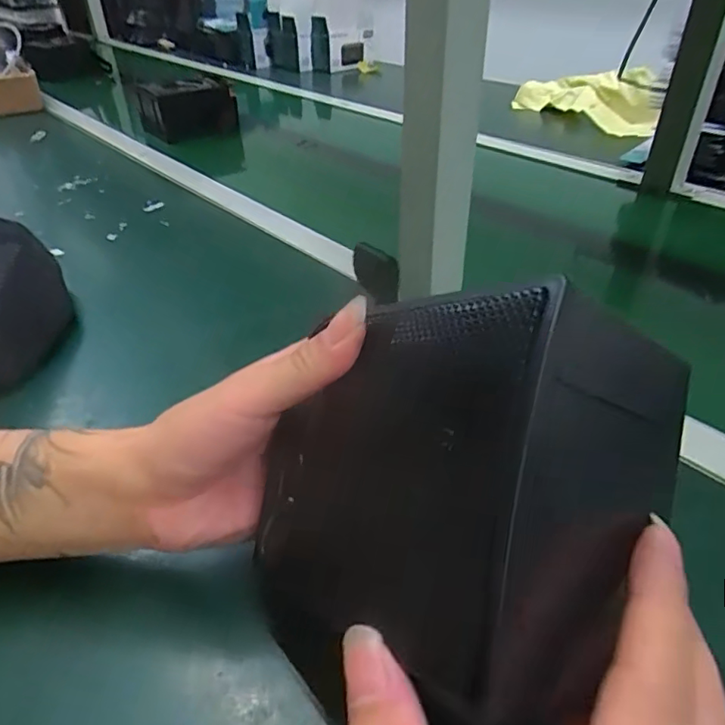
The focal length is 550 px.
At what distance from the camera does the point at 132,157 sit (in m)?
0.85

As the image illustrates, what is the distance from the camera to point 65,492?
24.4cm

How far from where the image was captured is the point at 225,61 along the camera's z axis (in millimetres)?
1442

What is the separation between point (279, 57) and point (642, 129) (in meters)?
0.94

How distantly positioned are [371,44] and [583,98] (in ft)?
2.62

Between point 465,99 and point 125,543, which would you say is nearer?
point 125,543

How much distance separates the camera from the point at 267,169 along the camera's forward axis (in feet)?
5.36

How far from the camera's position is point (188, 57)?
1584mm

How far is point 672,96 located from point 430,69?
0.32 metres

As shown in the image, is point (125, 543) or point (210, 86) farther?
point (210, 86)

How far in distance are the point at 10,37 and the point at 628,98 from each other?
115.5 centimetres

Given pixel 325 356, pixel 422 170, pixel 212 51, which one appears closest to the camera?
pixel 325 356

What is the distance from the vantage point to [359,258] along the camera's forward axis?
0.23m

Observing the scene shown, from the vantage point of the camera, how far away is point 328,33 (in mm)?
1301

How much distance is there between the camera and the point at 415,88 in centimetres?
86.5

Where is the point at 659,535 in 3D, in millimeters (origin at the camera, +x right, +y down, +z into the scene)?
(87, 51, 161)

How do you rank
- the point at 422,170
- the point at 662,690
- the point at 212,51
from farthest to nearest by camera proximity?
the point at 212,51, the point at 422,170, the point at 662,690

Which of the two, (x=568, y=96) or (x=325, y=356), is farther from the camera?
(x=568, y=96)

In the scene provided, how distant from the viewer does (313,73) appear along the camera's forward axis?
1.37 meters

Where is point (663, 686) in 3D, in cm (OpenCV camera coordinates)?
(7.4, 7.9, 13.5)

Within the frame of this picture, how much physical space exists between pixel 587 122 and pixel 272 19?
847mm

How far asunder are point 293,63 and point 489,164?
75.1cm

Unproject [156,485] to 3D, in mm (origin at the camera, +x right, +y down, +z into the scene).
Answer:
(-87, 52, 232)
